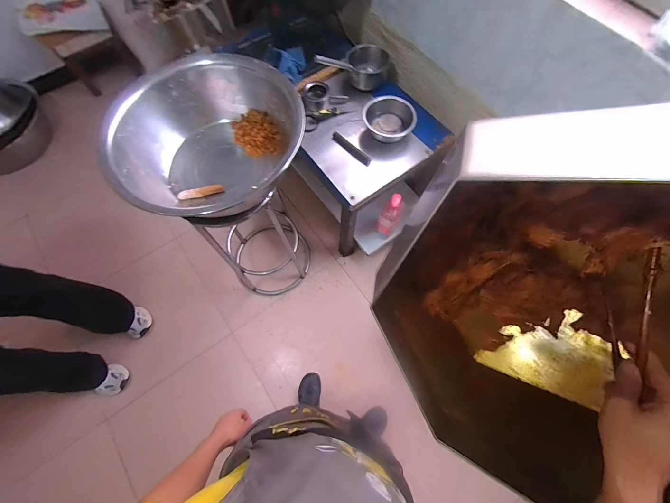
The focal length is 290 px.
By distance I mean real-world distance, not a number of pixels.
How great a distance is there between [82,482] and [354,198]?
5.498 ft

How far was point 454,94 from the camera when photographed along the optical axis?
3.488 feet

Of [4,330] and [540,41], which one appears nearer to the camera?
[540,41]

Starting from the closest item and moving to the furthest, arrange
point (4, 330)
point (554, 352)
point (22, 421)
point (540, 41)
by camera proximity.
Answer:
point (554, 352) → point (540, 41) → point (4, 330) → point (22, 421)

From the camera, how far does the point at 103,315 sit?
1308 mm

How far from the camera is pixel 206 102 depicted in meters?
0.802

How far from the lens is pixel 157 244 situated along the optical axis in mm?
1471

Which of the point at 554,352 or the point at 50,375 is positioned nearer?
the point at 554,352

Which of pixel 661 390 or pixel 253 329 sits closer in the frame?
pixel 661 390

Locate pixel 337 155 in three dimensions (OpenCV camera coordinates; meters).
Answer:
(0.008, -0.355, 1.070)

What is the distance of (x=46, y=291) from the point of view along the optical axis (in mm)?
1062

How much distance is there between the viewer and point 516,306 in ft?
2.005

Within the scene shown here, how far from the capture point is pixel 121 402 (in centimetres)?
126.3

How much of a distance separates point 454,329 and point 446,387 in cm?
13.0

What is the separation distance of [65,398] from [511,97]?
200.8 cm

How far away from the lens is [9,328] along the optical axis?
3.365 ft

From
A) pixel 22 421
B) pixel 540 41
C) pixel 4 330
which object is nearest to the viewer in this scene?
pixel 540 41

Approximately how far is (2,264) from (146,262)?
0.581 metres

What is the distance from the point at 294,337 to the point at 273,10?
4.469 feet

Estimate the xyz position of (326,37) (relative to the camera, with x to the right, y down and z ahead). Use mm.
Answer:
(-38, -982, 1324)

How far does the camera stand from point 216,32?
71.93 inches

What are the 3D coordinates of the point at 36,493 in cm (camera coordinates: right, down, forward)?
(-123.6, 100.2, 119.3)

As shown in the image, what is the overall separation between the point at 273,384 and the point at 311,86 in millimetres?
1248
